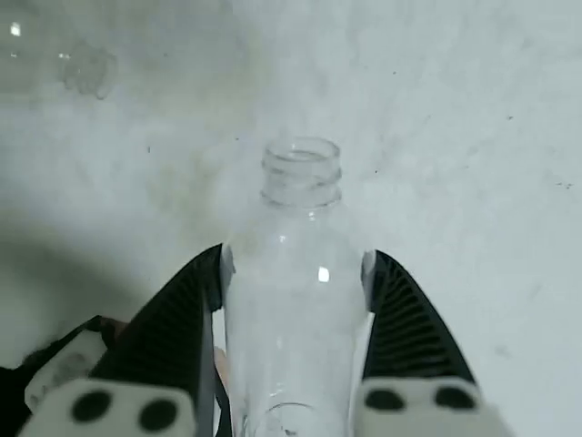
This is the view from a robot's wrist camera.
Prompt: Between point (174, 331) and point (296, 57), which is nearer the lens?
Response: Point (174, 331) is in front.

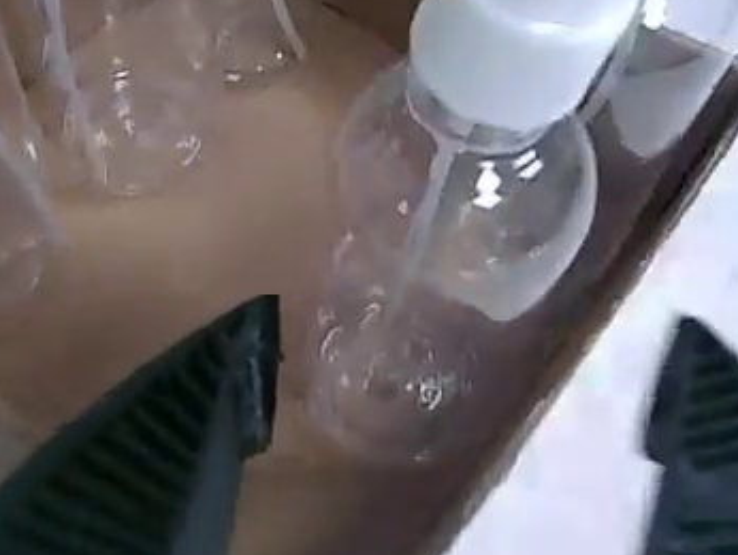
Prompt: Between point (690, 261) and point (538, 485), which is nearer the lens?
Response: Point (538, 485) is in front.

